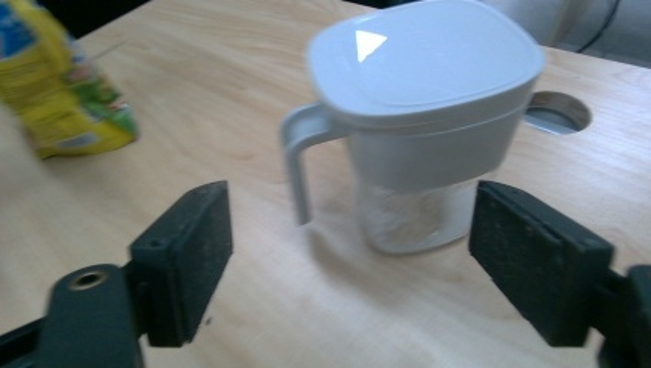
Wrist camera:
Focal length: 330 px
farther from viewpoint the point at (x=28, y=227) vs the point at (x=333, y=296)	The point at (x=28, y=227)
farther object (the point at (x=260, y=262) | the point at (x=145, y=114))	The point at (x=145, y=114)
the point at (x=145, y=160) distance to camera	28.8cm
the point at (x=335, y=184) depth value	24.3cm
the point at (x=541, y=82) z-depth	27.8cm
